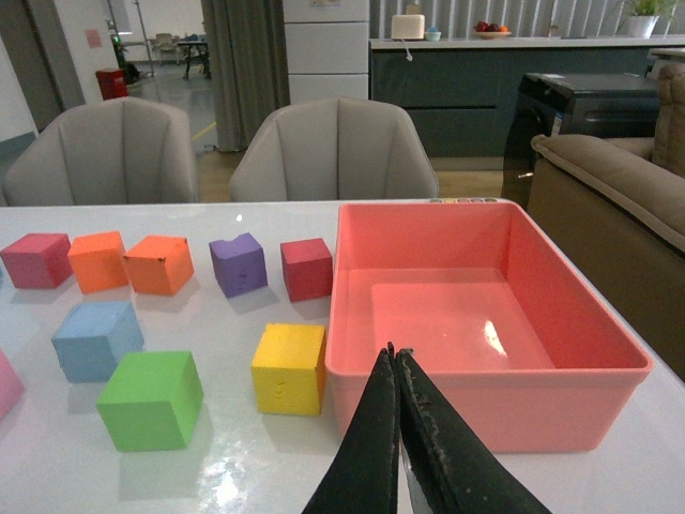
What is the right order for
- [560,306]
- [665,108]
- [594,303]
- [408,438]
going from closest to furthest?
1. [408,438]
2. [594,303]
3. [560,306]
4. [665,108]

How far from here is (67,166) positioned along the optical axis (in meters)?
1.050

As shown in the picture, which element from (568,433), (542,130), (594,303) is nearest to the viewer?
(568,433)

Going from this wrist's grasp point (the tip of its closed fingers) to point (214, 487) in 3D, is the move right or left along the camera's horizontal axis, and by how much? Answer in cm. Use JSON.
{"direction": "left", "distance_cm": 11.4}

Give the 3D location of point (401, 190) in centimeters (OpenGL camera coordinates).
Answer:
(13.8, 17.0, -100.9)

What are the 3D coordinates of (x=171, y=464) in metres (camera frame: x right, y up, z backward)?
(-0.149, -0.175, -0.367)

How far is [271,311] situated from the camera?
1.823ft

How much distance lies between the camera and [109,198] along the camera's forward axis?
1077mm

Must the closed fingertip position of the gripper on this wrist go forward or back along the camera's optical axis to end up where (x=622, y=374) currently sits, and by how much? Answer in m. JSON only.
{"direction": "forward", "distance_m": 0.208}

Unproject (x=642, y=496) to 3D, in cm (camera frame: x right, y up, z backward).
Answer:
(23.8, -18.6, -33.6)

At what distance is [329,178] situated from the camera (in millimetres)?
1068

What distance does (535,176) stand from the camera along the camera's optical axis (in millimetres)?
1684

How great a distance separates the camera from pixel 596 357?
0.378 m

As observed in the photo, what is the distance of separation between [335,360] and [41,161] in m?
1.041

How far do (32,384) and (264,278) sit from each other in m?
0.285

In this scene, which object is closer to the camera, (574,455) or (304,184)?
(574,455)

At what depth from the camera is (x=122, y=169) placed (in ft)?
3.457

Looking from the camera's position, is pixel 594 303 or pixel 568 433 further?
pixel 594 303

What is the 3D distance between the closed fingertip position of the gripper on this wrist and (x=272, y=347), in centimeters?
31.2

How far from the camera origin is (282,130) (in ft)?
3.337

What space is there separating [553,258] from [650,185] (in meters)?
0.888

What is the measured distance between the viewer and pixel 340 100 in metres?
1.042

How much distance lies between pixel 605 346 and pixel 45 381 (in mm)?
555

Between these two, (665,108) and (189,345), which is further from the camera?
(665,108)

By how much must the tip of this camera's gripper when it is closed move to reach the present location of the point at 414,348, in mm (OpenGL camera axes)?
(73, -76, -386)

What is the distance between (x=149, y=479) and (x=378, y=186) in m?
0.826

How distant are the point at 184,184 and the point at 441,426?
1016 millimetres
